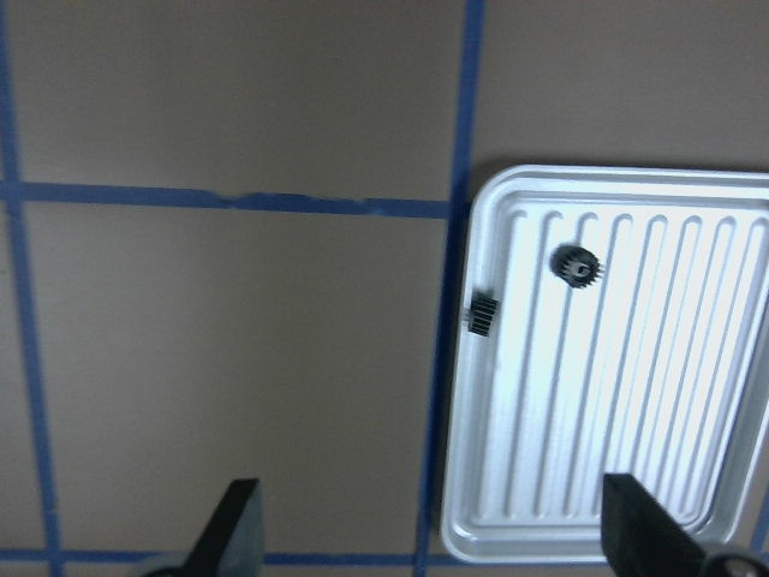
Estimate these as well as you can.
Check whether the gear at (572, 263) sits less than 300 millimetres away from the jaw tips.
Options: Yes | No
Yes
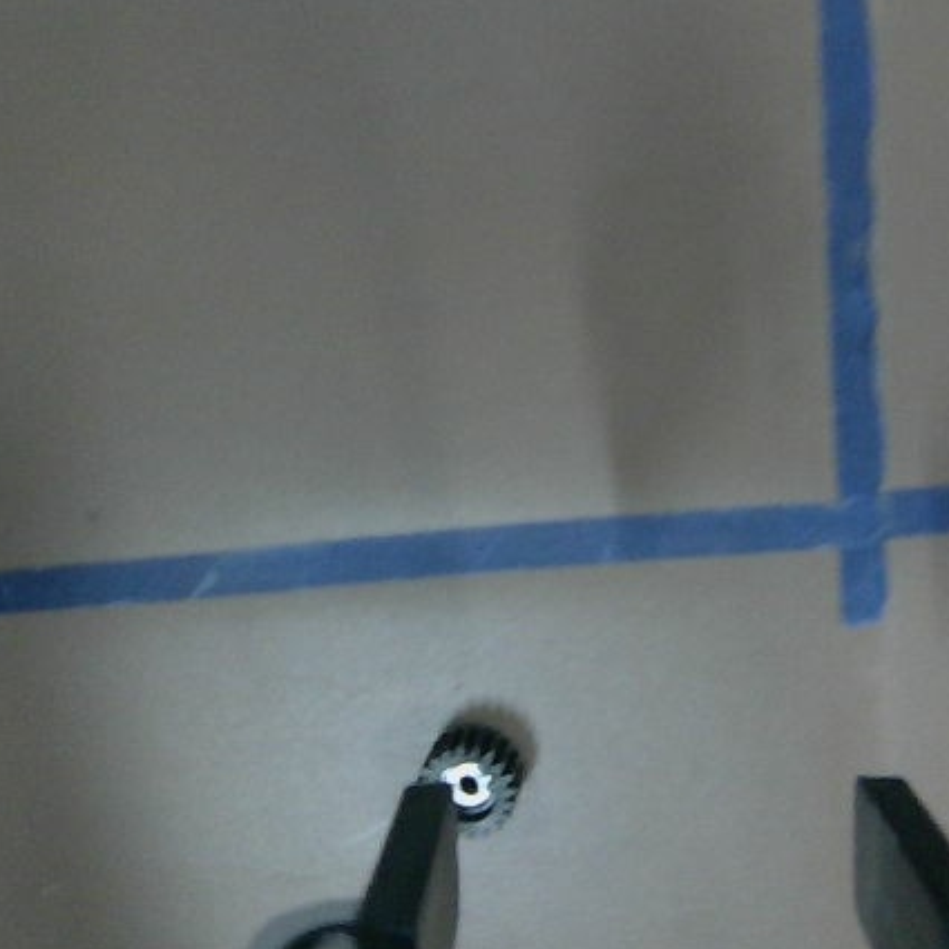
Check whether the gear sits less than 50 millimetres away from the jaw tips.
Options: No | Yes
No
